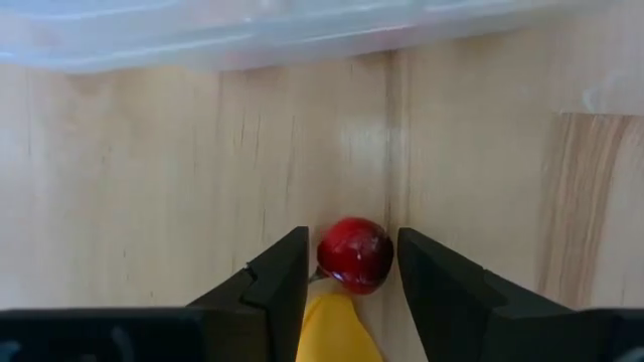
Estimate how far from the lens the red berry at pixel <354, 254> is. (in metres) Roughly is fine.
0.10 m
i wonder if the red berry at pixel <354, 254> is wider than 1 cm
yes
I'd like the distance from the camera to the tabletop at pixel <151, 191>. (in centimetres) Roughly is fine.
11 cm
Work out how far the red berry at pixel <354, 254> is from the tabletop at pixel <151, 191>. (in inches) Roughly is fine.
3 in
